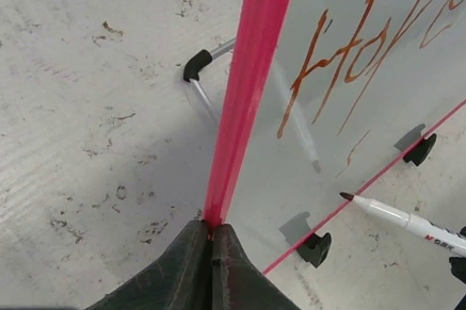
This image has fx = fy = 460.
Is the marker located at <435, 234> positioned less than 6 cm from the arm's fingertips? No
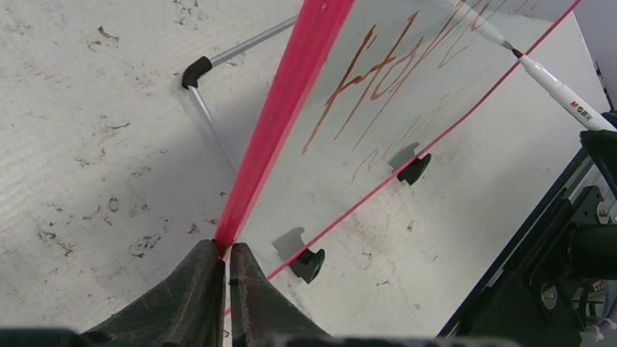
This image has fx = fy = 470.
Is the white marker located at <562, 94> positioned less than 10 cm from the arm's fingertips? No
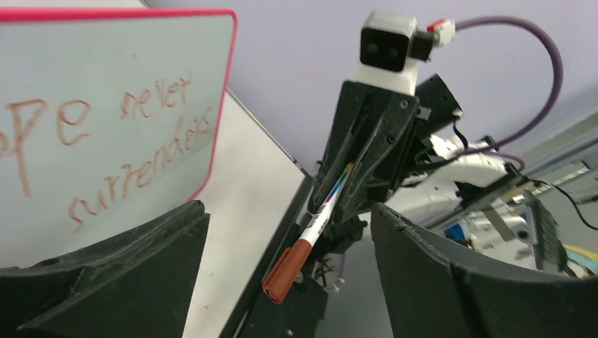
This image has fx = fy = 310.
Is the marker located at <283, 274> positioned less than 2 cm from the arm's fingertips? No
